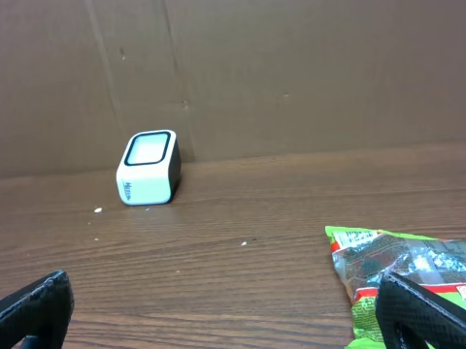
Question: How far do I shift left or right to line up with the green packet? Use centimeters. Reply in plain English.
Answer: About 18.5 centimeters to the right.

Question: Tool tip moves 7 centimeters along its heading. Still short of the green packet afterwards?
Answer: Yes.

